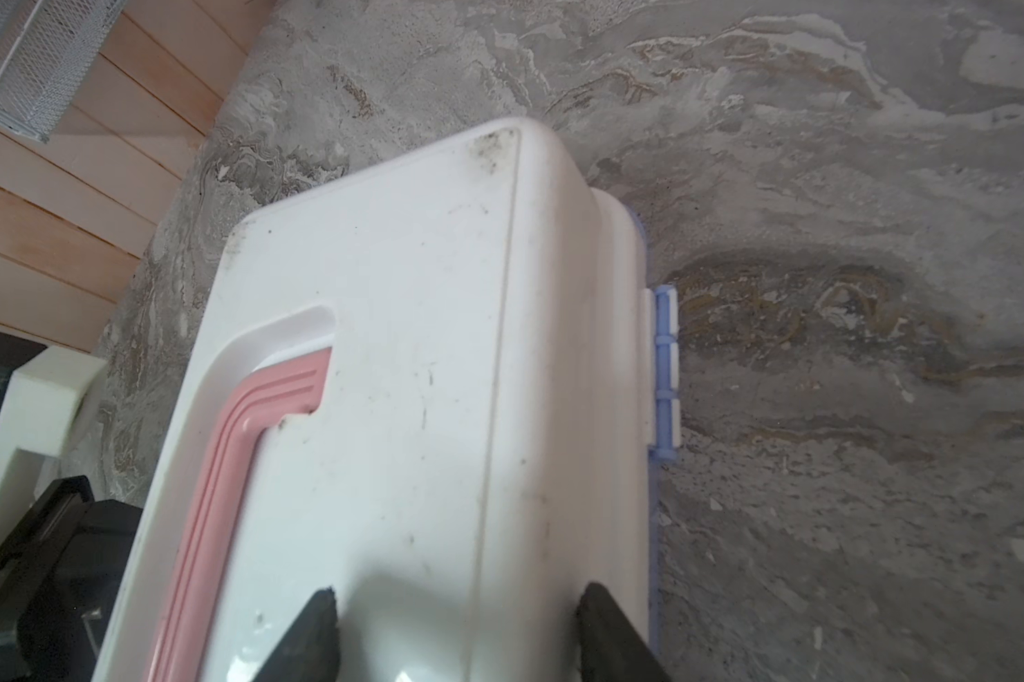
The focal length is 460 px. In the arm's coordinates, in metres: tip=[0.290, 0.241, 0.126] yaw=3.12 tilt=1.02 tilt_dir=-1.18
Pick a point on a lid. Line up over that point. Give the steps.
Lid: at (426, 305)
Where the gripper would land: (441, 616)
Offset right in the picture ≈ 0.004 m
Offset up in the picture ≈ 0.061 m
Picture right, in the arm's axes = (cos(yaw), sin(yaw)) = (cos(3.12), sin(3.12)) = (-1.000, 0.022)
Picture up, in the arm's axes = (-sin(yaw), cos(yaw)) = (-0.022, -1.000)
Move = offset right × picture right + offset up × picture up = 0.004 × (-1.000, 0.022) + 0.061 × (-0.022, -1.000) = (-0.005, -0.061) m
New position = tip + move = (0.290, 0.241) + (-0.005, -0.061) = (0.285, 0.180) m
Distance to move = √((-0.005)² + (-0.061)²) = 0.061 m
Lined up before moving (within 0.02 m)? 0.061 ≥ 0.02, so no
